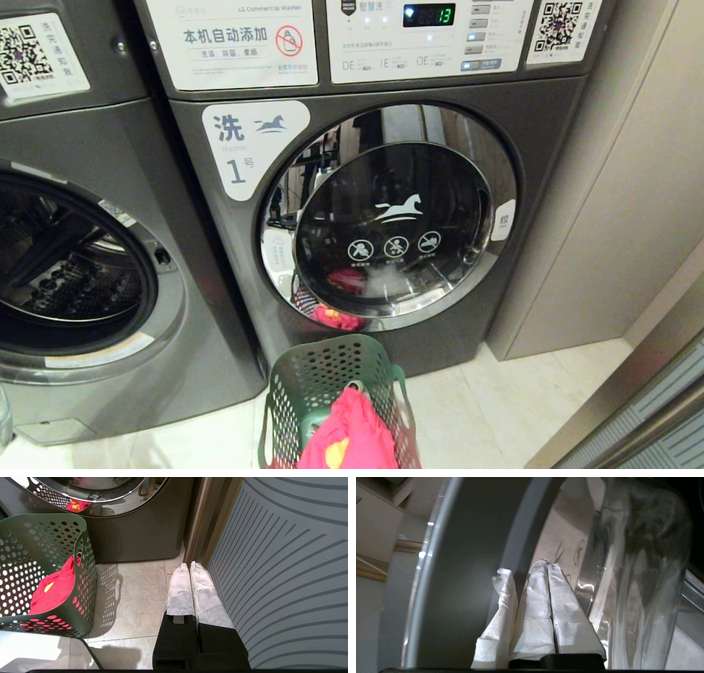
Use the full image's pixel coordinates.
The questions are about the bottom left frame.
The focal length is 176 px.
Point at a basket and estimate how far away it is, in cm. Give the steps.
Location: (40, 531)
Endpoints: (48, 513), (48, 634)
Apparent size = 634 − 513 = 121 px
Physical size ≈ 40.6 cm
Distance from the camera = focal length × physical size ÷ apparent size = 176 × 40.6 ÷ 121 = 59.1 cm
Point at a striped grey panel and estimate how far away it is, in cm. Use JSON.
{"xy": [285, 572], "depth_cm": 20.9}
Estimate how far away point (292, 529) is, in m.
0.194
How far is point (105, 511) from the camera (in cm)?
63.3
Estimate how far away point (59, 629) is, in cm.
53.0
